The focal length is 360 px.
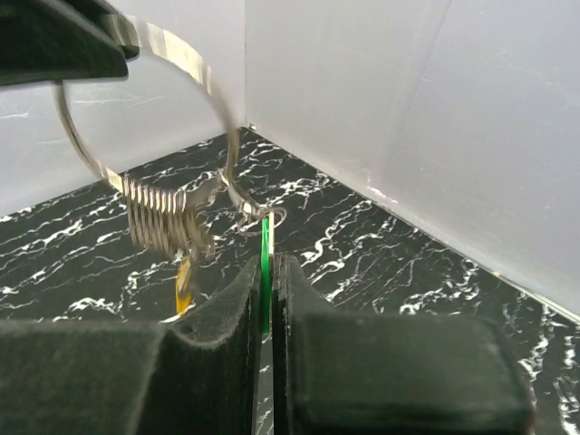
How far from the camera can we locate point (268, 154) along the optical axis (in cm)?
79.1

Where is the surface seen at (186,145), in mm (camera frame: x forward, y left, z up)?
(786, 231, 167)

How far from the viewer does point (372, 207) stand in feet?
2.236

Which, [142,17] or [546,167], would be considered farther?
[142,17]

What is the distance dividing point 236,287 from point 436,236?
60.1 cm

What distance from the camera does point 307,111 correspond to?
75.3 centimetres

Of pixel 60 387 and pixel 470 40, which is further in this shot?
pixel 470 40

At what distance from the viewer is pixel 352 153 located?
0.718 m

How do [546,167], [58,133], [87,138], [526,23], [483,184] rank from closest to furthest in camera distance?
[526,23] < [546,167] < [483,184] < [58,133] < [87,138]

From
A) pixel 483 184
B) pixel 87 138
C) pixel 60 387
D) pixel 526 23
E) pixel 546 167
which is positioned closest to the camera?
pixel 60 387

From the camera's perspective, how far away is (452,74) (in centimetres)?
53.7

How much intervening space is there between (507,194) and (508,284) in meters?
0.144

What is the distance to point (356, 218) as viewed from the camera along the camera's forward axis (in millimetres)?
652

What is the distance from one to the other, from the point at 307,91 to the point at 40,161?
20.09 inches

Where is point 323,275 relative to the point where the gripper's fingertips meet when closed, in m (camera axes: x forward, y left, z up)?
(0.397, -0.058, -0.066)

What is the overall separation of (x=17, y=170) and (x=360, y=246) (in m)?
0.588

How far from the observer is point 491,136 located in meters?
0.532

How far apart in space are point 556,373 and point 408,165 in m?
0.377

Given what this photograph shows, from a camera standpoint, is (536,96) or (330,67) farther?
(330,67)

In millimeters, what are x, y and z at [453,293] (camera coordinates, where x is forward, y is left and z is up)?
(542, -249, -110)

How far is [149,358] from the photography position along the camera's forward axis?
3.2cm

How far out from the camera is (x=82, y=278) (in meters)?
0.501

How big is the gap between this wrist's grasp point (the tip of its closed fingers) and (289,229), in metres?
0.465

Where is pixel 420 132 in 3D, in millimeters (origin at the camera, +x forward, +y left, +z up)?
(607, -221, 151)

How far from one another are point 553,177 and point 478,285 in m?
0.190

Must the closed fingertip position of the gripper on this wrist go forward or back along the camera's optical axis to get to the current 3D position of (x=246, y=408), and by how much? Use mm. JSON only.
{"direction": "back", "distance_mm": 72}

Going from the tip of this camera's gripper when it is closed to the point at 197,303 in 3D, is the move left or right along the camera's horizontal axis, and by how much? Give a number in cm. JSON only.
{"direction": "left", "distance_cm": 12.1}
